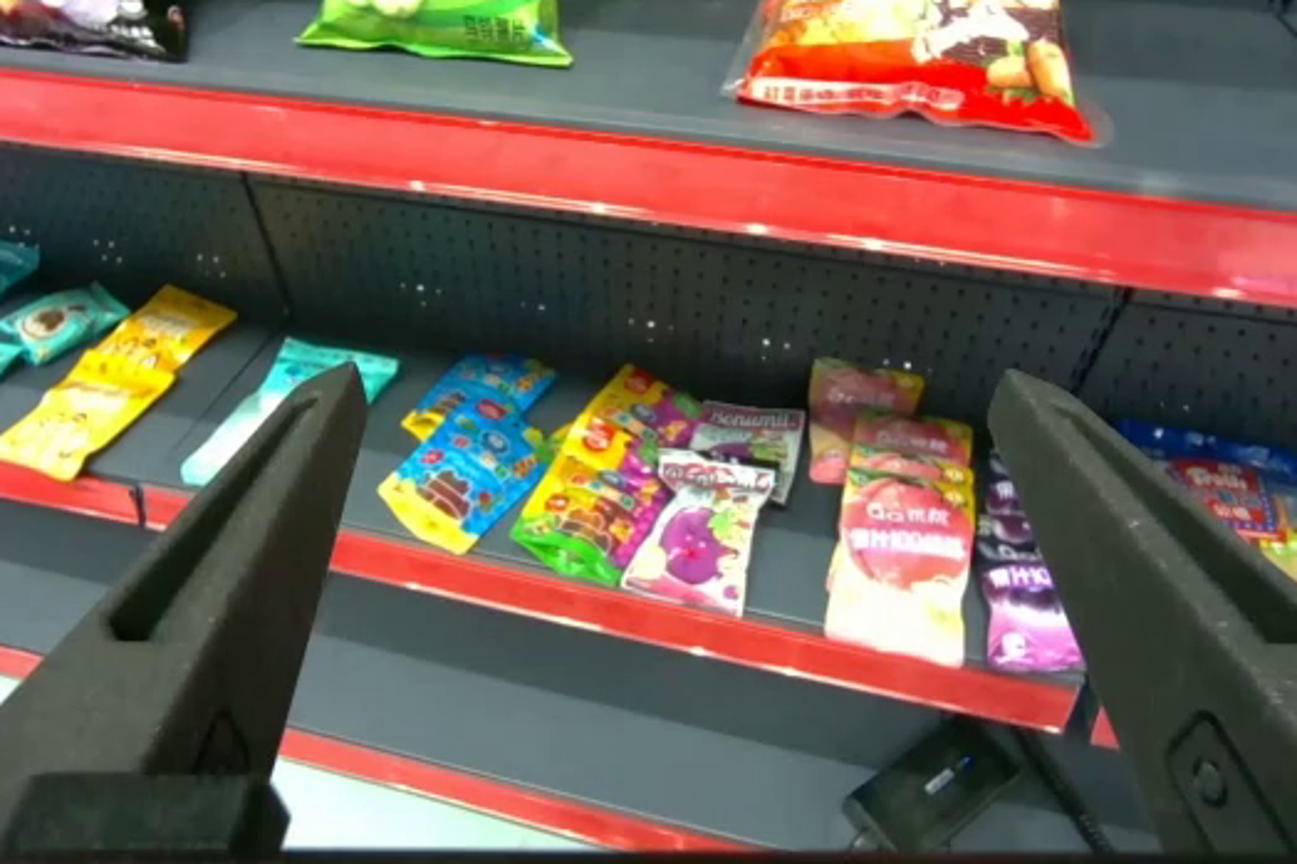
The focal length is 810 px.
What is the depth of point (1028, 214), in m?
0.370
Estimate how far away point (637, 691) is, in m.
0.995
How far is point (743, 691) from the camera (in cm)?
99.7
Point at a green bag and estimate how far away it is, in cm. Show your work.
Position in the image: (439, 13)
Edges: (318, 19), (555, 19)
Size in the image = 555 − 318 = 237 px
True size ≈ 14.2 cm
Distance from the camera = focal length × true size ÷ size in the image = 810 × 14.2 ÷ 237 = 48.5 cm
